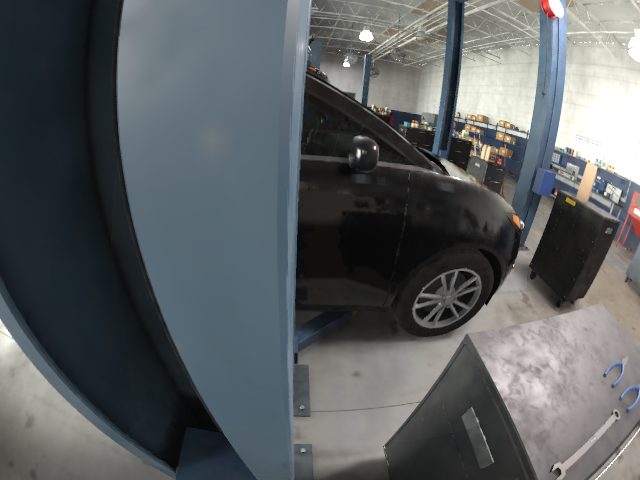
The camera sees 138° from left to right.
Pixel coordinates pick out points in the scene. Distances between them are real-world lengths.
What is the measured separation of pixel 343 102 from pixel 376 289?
2.954 ft

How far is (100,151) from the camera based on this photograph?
0.25 metres

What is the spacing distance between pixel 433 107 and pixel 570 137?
33.799ft

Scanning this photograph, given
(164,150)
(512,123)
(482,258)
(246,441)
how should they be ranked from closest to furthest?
(164,150), (246,441), (482,258), (512,123)

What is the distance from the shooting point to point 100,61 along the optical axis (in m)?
0.19

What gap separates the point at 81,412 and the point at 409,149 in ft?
4.27

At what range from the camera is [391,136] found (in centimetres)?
106.5

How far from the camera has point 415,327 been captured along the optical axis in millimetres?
1488

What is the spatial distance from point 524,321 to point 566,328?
5.347ft

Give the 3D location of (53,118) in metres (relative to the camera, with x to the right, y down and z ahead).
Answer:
(-0.294, -0.134, 0.163)

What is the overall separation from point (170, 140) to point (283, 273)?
0.198ft

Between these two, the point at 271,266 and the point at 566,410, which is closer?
the point at 271,266

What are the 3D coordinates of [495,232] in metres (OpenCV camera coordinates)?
(0.939, -0.040, 1.208)

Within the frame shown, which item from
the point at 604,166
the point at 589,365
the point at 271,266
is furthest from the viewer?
the point at 604,166

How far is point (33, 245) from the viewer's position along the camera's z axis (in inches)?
6.30

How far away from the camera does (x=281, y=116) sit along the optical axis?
0.225 feet

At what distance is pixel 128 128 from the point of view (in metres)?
0.06

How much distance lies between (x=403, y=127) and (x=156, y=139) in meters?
6.55

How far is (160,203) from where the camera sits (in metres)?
0.08

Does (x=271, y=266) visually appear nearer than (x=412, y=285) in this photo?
Yes

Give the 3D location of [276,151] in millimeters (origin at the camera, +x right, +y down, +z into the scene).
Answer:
(-13, -25, 73)

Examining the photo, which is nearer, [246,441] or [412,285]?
[246,441]

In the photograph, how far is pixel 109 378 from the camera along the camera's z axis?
27.0 cm
